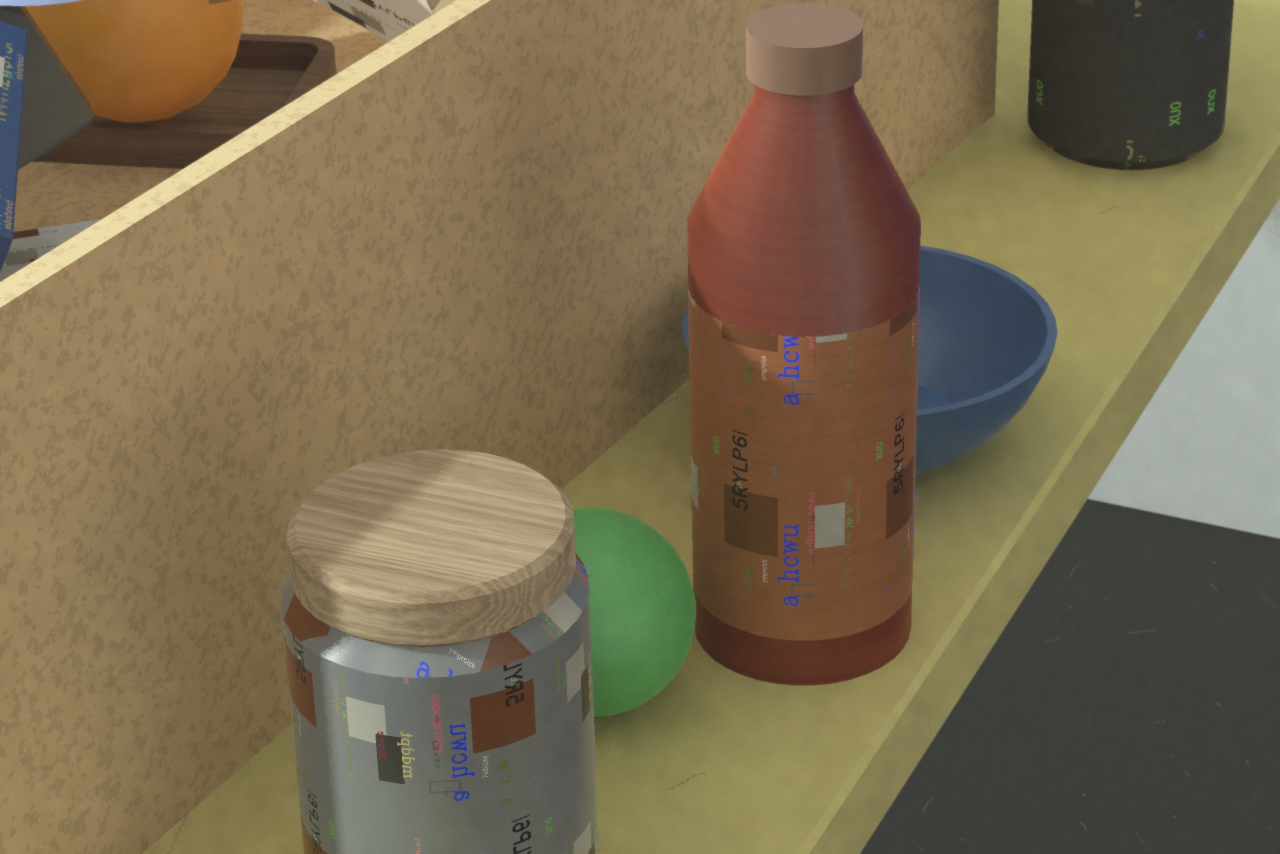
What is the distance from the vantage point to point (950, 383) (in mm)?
1003

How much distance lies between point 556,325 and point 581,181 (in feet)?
0.143

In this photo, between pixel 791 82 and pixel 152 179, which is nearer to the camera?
pixel 791 82

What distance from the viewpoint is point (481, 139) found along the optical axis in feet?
2.872

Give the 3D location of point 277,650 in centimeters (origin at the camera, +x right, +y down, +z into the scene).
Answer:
(-9.7, 6.0, 84.6)

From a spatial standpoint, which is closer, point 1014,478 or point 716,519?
point 716,519

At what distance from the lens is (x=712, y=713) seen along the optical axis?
0.861m

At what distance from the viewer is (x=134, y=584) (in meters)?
0.781

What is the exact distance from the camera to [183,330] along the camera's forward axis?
0.774 metres

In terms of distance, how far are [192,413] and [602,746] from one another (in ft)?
0.490

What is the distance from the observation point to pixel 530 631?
2.348 feet

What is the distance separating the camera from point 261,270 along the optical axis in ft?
2.615

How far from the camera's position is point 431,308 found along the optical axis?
0.874 meters

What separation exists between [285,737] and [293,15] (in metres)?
0.507

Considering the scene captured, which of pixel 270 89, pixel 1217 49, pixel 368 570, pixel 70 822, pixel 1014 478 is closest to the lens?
pixel 368 570

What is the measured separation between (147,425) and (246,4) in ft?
1.850

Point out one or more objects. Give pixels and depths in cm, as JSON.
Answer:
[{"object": "jar", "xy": [440, 661], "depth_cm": 70.7}]

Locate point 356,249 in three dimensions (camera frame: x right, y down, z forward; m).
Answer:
(-0.075, -0.047, 0.833)
